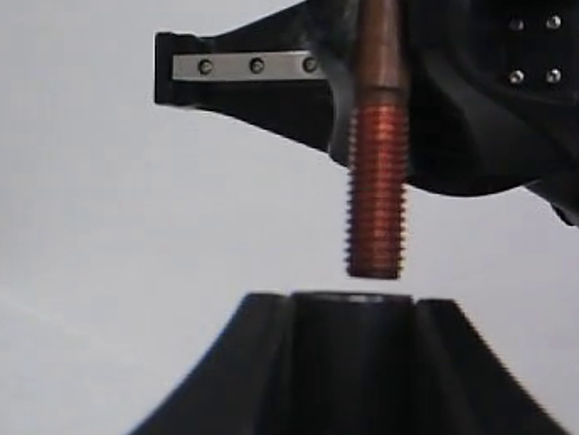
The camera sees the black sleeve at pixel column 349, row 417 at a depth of 0.11 m.
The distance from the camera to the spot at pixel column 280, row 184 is 0.75 m.
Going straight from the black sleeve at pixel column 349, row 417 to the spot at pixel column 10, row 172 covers 0.79 m.
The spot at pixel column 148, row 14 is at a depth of 0.75 m.
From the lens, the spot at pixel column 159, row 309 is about 0.82 m away.
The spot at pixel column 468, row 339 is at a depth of 0.10 m.
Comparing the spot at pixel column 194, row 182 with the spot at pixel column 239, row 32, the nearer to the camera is the spot at pixel column 239, row 32.
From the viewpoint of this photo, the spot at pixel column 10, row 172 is 0.84 m away.
